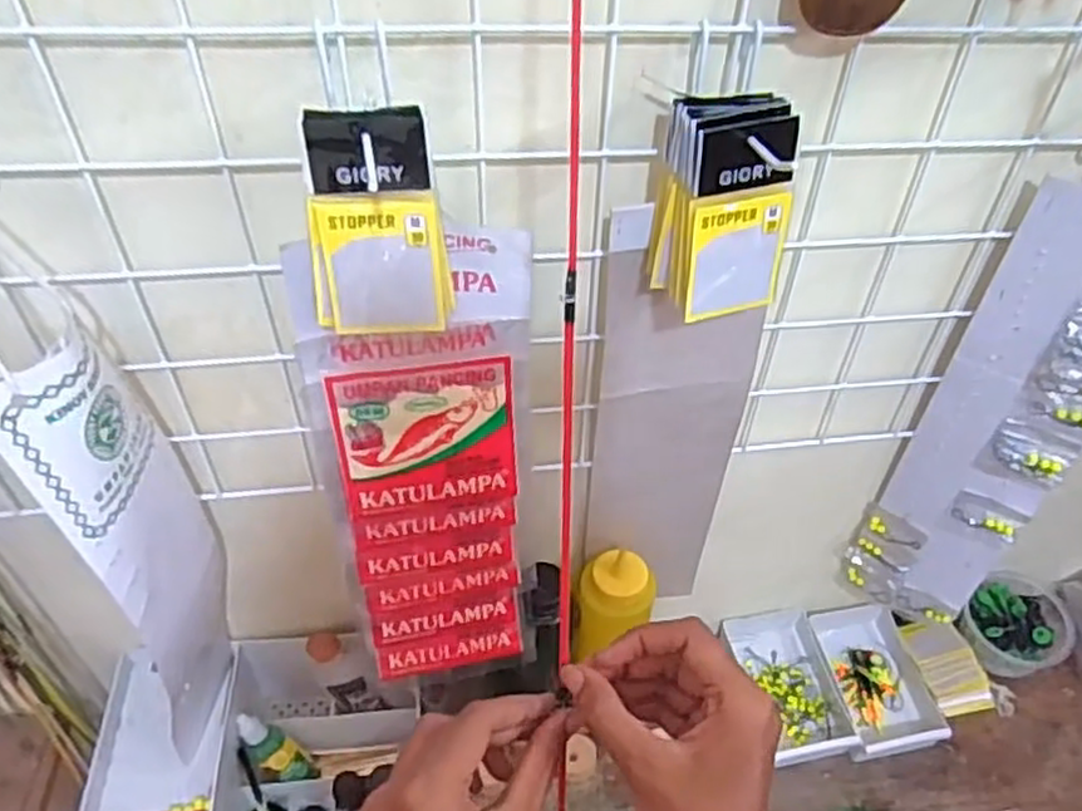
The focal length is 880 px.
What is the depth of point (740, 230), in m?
0.405
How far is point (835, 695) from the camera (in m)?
0.800
